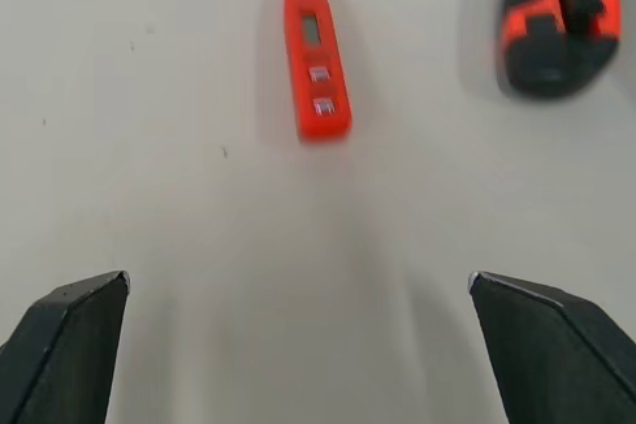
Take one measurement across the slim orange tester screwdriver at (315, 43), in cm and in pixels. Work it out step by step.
Physical span ≈ 1.7 cm
Opposite edges: (287, 48), (336, 41)
Apparent span = √((336 - 287)² + (48 - 41)²) = 49 px
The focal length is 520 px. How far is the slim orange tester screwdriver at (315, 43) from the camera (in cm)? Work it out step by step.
Depth = focal length × physical span / apparent span = 520 × 1.7 / 49 = 18.0 cm
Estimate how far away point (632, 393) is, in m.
0.06
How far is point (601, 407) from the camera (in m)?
0.07
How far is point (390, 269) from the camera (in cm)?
15.5
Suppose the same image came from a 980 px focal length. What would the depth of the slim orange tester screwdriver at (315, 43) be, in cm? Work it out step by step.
Depth = focal length × physical span / apparent span = 980 × 1.7 / 49 = 34.0 cm
